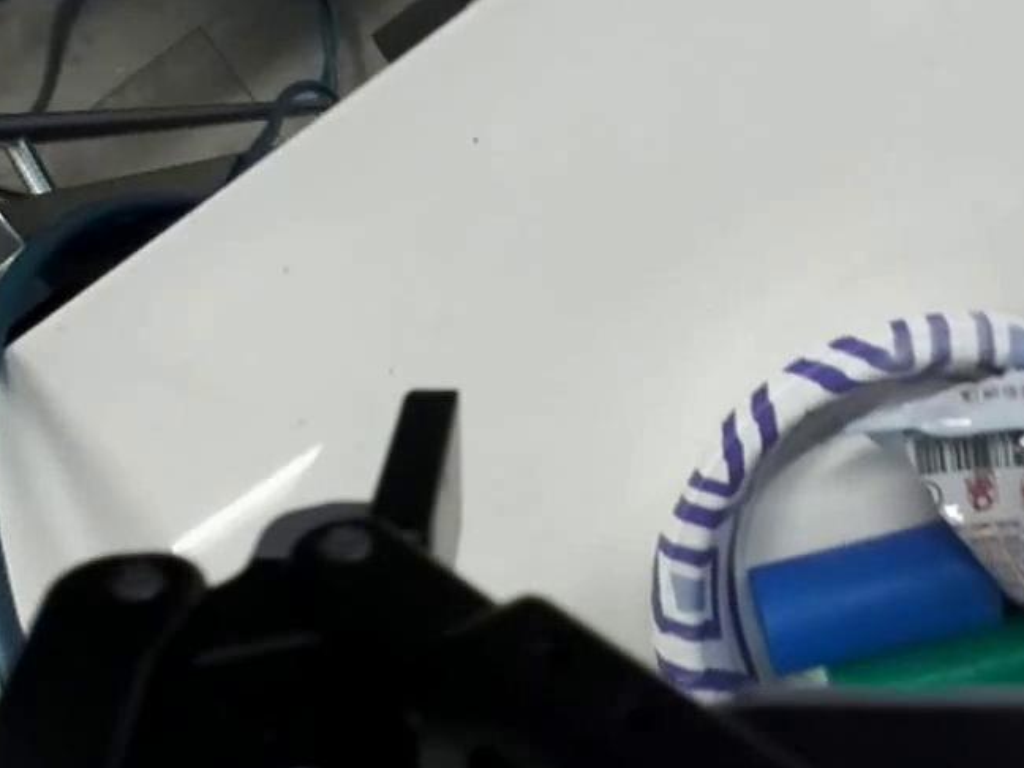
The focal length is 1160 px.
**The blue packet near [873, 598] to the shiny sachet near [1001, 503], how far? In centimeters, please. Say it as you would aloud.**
Four centimetres

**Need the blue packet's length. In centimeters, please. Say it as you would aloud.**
Six centimetres

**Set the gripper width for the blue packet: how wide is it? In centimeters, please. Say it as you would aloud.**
Three centimetres

